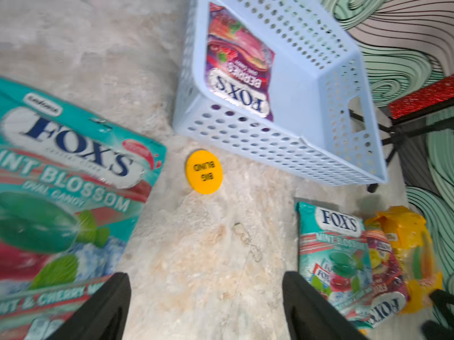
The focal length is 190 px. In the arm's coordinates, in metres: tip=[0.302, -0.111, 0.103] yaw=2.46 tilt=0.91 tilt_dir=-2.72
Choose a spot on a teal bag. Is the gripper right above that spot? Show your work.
Teal bag: at (40, 190)
Spot straight below the gripper: (152, 261)
Offset right in the image ≈ -0.088 m
Offset up in the image ≈ 0.048 m
Image right, in the arm's axes = (cos(yaw), sin(yaw)) = (cos(2.46), sin(2.46)) = (-0.777, 0.630)
Image up, in the arm's axes = (-sin(yaw), cos(yaw)) = (-0.630, -0.777)
Move = offset right × image right + offset up × image up = -0.088 × (-0.777, 0.630) + 0.048 × (-0.630, -0.777) = (0.038, -0.093) m
New position = tip + move = (0.302, -0.111) + (0.038, -0.093) = (0.340, -0.204) m
Length of the move = √(0.038² + (-0.093)²) = 0.100 m
Lined up (within 0.02 m)? 0.100 ≥ 0.02, so no
